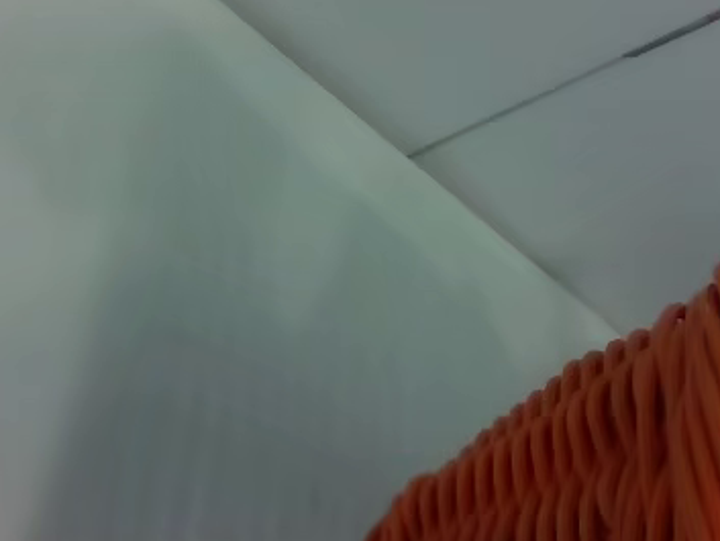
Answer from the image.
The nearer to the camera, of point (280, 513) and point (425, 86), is point (280, 513).
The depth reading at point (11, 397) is 32.4 centimeters.
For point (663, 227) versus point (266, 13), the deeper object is point (663, 227).
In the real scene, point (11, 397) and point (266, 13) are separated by 20.3 centimeters, point to point.
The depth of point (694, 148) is 51.6 centimeters.
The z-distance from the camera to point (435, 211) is 53.6 centimeters.
